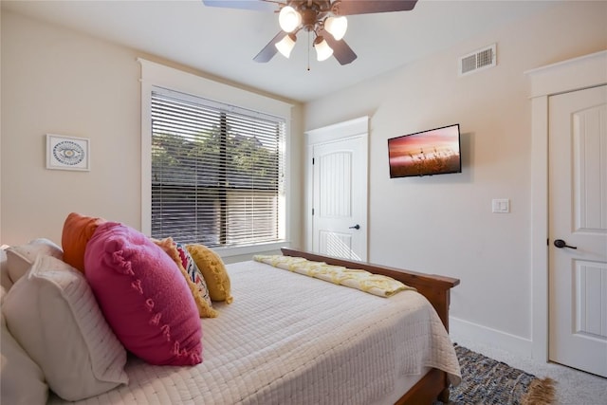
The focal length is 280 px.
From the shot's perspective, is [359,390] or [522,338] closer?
[359,390]

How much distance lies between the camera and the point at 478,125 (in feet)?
8.02

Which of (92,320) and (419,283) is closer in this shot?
(92,320)

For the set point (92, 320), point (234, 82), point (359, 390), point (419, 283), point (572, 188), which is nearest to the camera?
point (92, 320)

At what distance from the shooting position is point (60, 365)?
671mm

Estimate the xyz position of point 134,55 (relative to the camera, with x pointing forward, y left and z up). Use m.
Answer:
(2.64, 1.61, 1.40)

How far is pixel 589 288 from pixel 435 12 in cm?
228

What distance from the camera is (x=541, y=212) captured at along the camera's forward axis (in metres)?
2.11

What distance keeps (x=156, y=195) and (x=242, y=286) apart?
1683 millimetres

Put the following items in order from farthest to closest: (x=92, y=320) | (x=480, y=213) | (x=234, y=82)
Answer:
(x=234, y=82) → (x=480, y=213) → (x=92, y=320)

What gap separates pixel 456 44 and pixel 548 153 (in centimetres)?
126

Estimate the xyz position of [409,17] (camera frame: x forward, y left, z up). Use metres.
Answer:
(2.18, -0.83, 1.45)

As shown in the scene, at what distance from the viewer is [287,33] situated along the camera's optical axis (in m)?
1.88

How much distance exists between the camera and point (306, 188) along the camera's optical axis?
4039 millimetres

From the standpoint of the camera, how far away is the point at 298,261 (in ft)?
7.16

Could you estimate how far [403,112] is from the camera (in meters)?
2.98

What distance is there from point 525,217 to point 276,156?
278 cm

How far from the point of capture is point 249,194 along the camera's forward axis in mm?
3551

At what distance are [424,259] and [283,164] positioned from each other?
215cm

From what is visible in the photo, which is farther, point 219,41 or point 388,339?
point 219,41

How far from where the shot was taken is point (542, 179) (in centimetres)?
210

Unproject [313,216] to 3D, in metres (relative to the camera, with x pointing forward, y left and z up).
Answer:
(3.91, -0.14, -0.20)

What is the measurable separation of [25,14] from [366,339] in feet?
10.8
